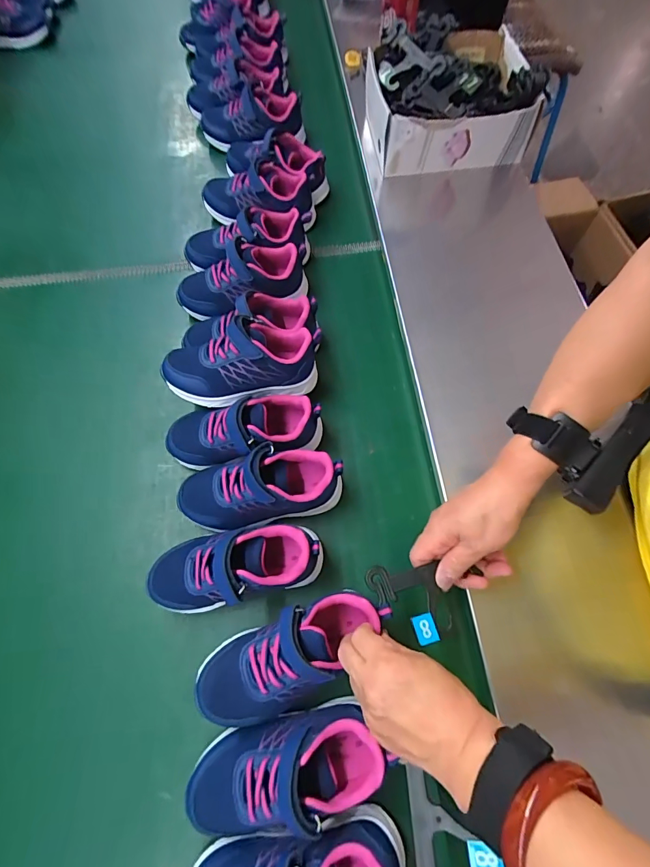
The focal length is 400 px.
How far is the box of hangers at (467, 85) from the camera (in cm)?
62.2
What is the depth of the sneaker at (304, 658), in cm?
34.9
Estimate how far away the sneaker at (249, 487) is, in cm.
42.2
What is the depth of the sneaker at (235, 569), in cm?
38.9
